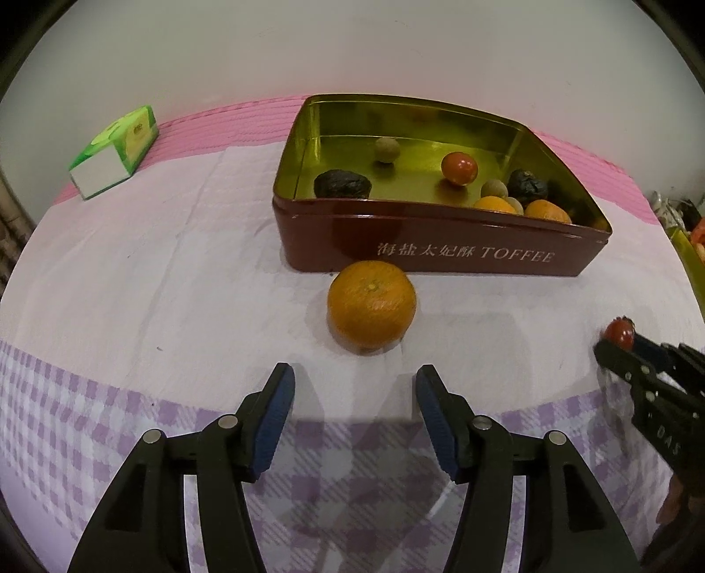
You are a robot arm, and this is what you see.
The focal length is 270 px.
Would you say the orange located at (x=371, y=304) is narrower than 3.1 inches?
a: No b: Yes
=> b: Yes
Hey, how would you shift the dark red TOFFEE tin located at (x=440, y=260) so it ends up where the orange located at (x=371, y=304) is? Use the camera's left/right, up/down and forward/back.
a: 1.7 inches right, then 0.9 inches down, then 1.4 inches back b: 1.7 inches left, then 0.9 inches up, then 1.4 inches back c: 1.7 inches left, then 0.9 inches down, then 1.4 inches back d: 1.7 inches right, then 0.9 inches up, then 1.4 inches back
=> c: 1.7 inches left, then 0.9 inches down, then 1.4 inches back
